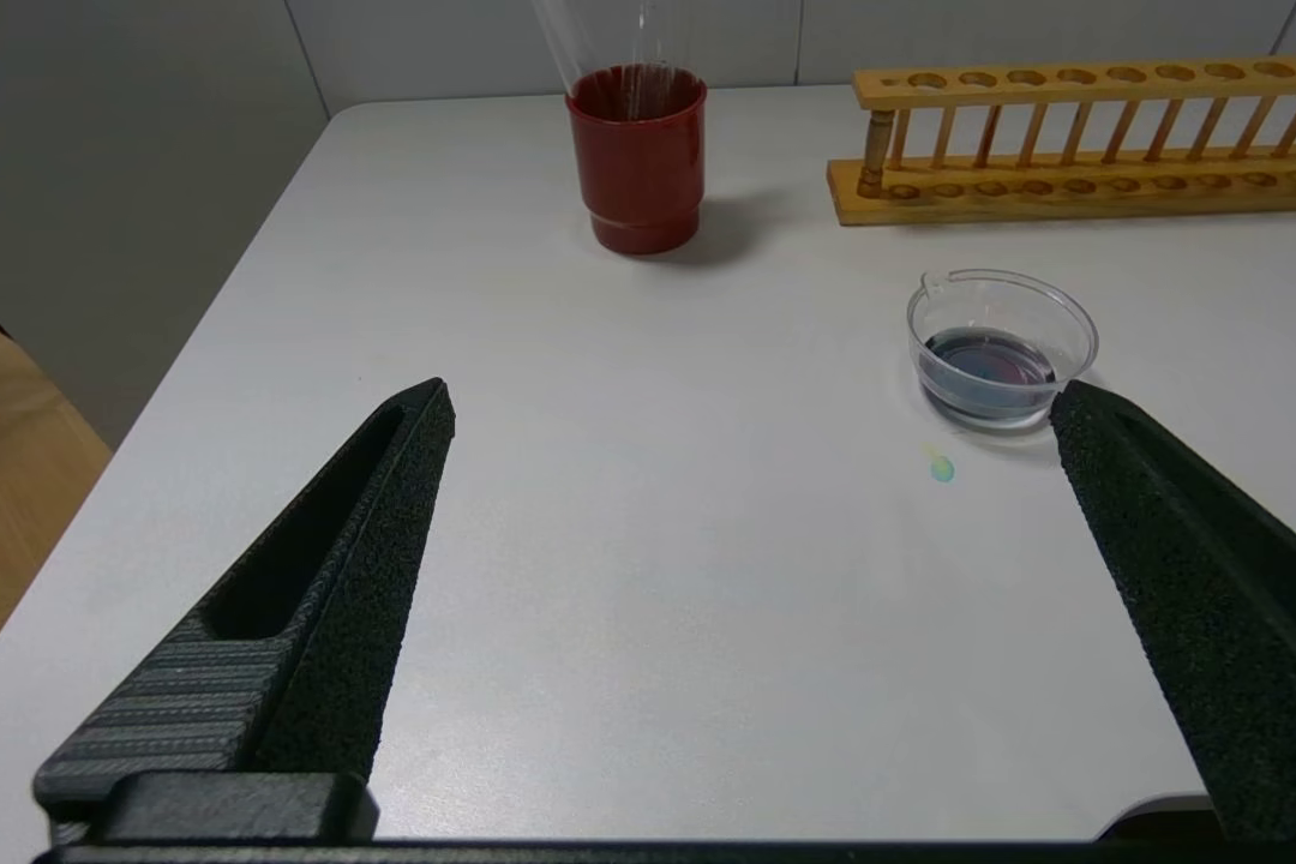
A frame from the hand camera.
Do you know how wide the dark red cup at pixel (635, 154) is? I need it in centimeters. Tell me briefly. -> Around 7.4 centimeters across.
What's the span of the dark red cup at pixel (635, 154) along its longest direction? I need it in centimeters. Tell me briefly. -> 11.2 centimeters or so.
How much distance separates the camera from the dark red cup at pixel (635, 154)? I need it in centimeters. Answer in a sentence. -> The dark red cup at pixel (635, 154) sits about 43.6 centimeters away.
